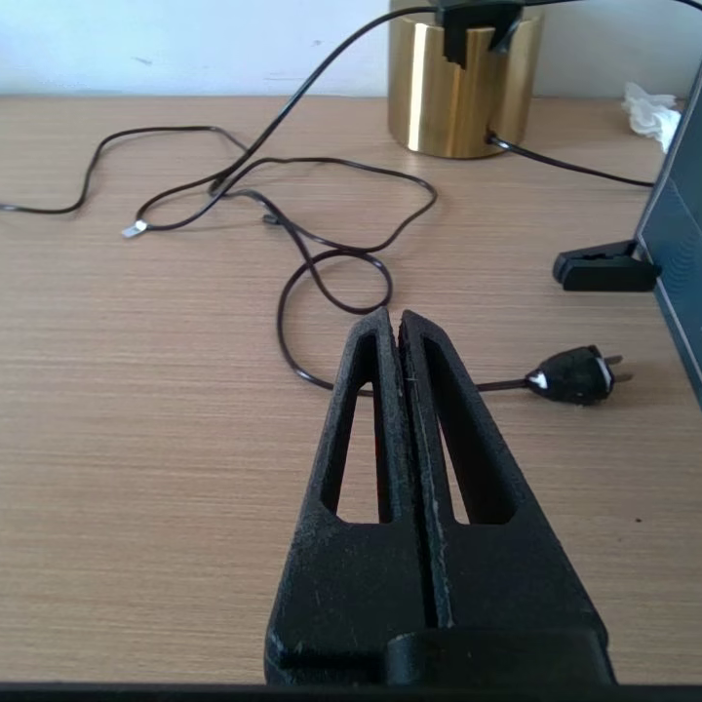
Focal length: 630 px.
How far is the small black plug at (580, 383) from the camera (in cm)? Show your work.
True size: about 3.0 cm
Opposite edges: (565, 352), (591, 403)
Apparent size = sqrt((591 - 565)^2 + (403 - 352)^2) = 57 px
Depth = focal length * true size / apparent size = 630 * 3.0 / 57 = 33.2 cm
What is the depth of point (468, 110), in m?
0.471
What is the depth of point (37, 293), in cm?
40.5
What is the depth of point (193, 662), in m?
0.249
